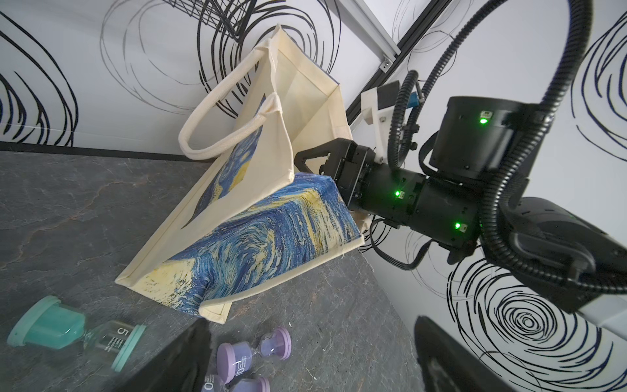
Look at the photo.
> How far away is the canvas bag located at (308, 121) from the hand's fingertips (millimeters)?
Around 420 millimeters
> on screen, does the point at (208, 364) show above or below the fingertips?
Below
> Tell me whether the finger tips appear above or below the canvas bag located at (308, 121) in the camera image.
Below
